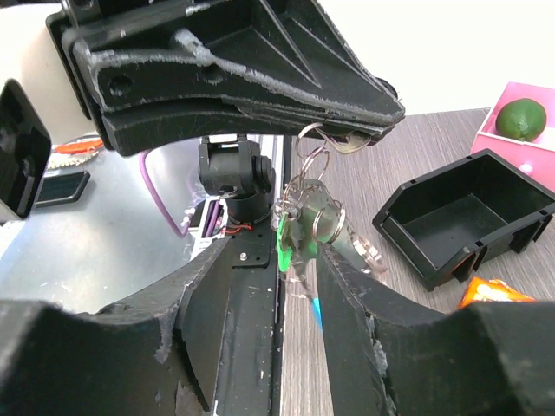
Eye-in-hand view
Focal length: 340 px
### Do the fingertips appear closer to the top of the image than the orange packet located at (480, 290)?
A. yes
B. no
A

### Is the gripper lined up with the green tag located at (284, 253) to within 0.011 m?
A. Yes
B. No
B

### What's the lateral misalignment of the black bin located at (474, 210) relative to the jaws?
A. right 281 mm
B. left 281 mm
A

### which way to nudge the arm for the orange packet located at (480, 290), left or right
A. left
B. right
B

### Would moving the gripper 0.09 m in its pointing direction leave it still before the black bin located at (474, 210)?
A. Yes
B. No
A

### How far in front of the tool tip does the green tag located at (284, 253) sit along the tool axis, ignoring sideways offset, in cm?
1.3 cm

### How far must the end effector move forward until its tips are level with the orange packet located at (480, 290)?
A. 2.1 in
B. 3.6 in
B

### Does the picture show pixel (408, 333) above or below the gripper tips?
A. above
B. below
B

